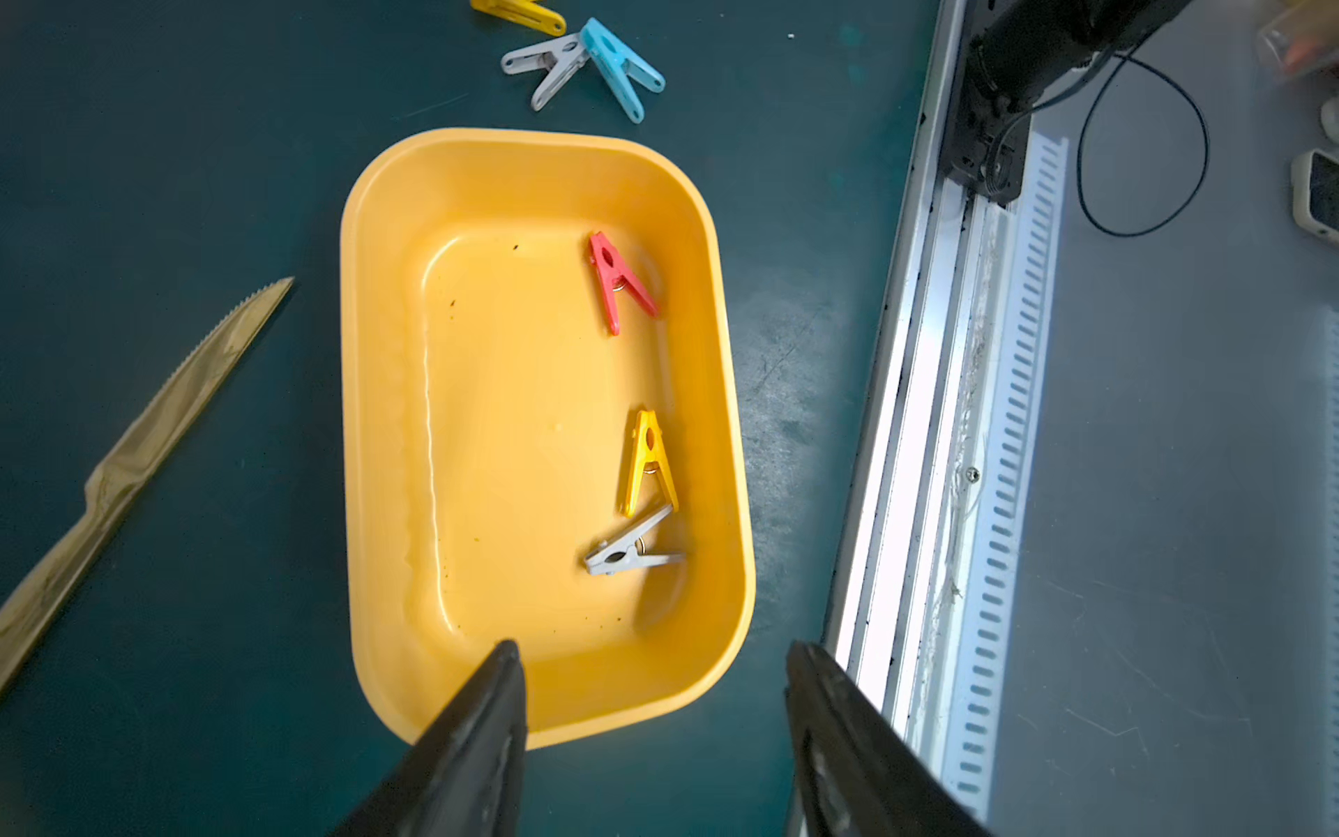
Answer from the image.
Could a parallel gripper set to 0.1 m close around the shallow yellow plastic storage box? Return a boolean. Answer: false
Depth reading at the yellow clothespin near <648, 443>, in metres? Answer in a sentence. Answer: Its depth is about 0.272 m.
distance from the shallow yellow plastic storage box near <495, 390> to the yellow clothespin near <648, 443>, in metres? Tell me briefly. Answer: Best guess: 0.089 m.
